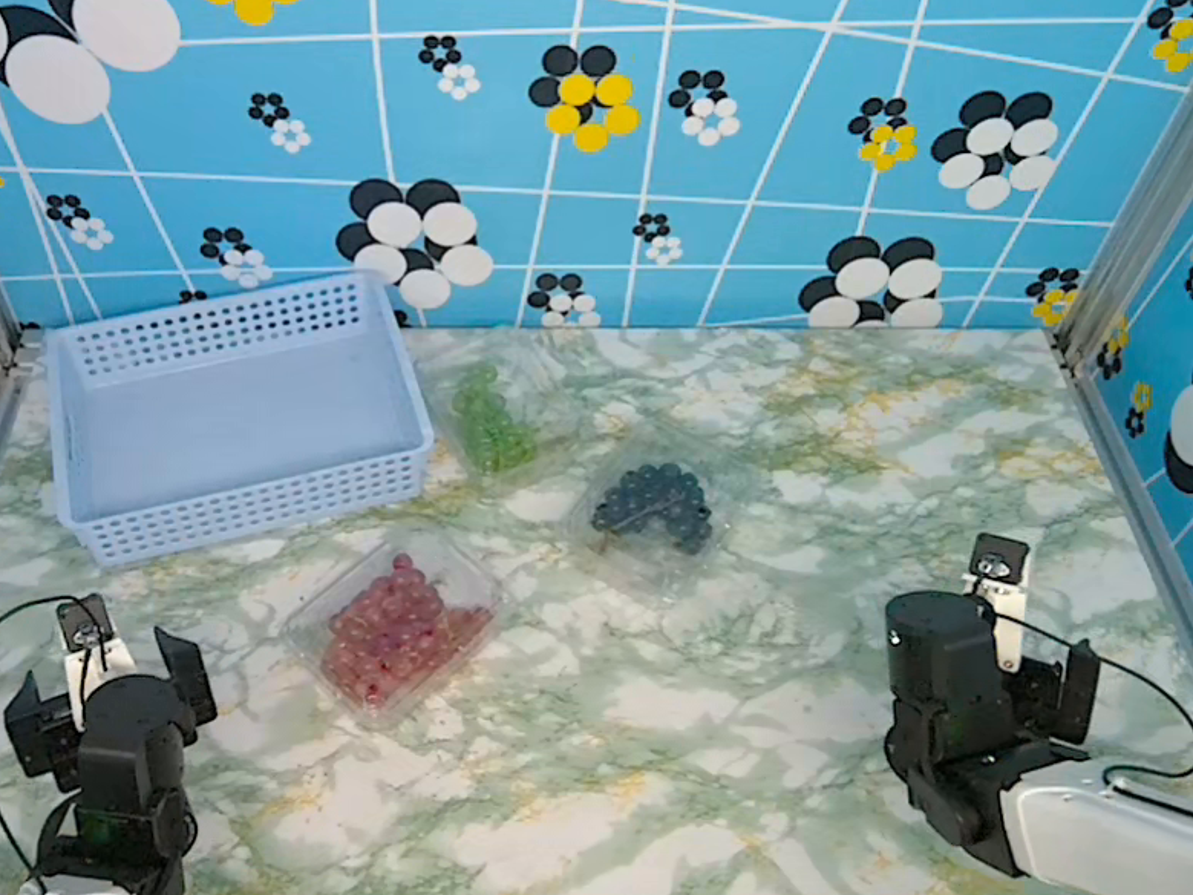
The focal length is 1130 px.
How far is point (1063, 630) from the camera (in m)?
1.002
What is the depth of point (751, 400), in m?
1.177
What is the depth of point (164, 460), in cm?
109.9
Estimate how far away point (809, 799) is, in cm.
90.5
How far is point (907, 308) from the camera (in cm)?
123.6
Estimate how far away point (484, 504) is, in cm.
109.4
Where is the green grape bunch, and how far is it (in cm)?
(489, 428), 112.4 cm
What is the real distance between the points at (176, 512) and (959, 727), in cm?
64.9
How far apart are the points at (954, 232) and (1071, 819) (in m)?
0.725
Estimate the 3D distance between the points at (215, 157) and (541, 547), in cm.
49.3
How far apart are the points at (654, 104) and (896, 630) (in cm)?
55.7
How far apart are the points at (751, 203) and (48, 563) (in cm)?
77.2
